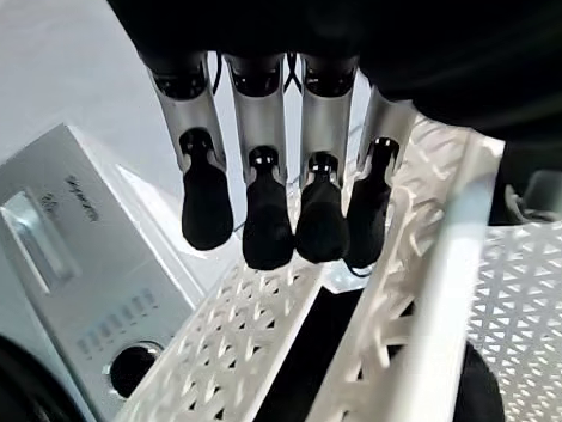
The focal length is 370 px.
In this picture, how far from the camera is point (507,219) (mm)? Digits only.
108
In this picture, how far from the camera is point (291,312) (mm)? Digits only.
186
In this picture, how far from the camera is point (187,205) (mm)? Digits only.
122
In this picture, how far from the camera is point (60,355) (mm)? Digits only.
368
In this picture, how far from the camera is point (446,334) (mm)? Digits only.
85
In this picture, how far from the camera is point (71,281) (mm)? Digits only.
372
